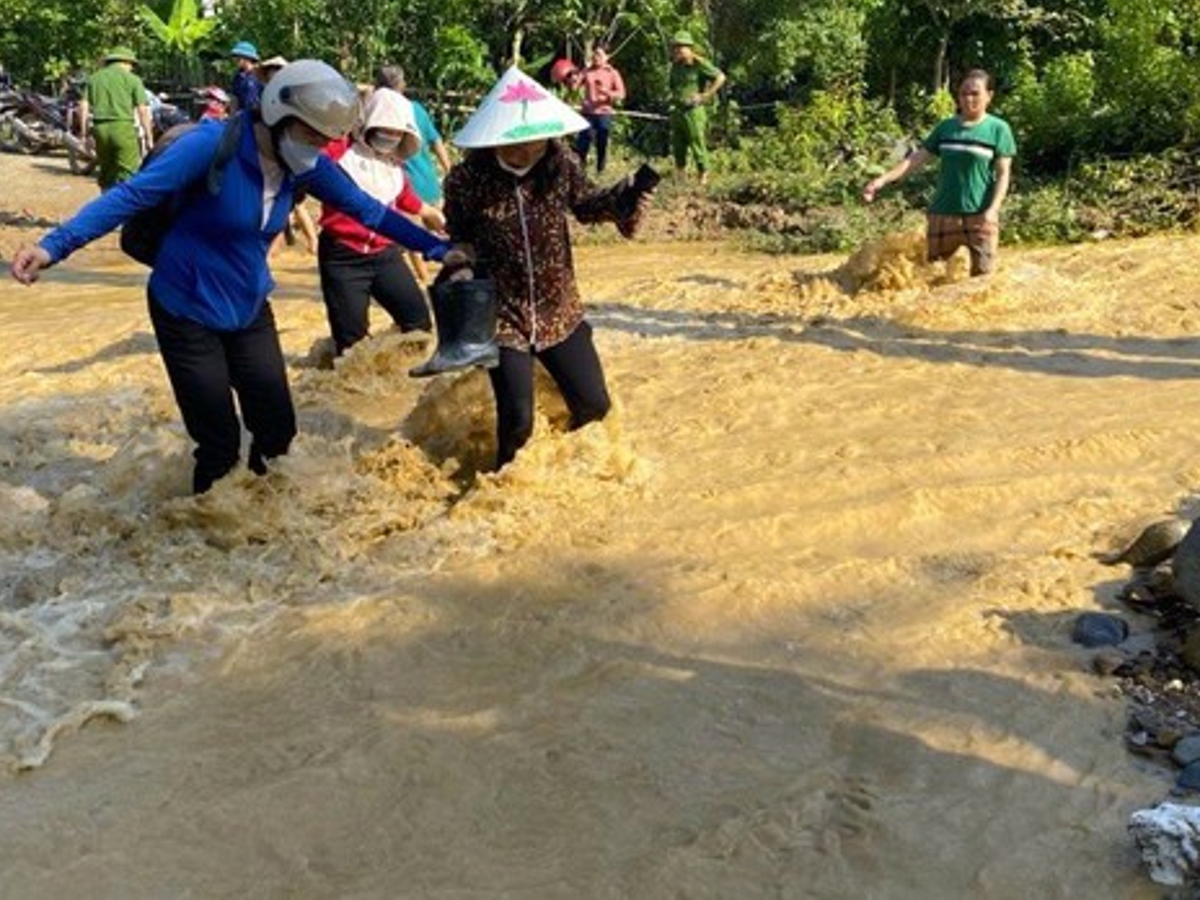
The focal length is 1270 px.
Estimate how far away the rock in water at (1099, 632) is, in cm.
384.6
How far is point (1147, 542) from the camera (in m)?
4.246
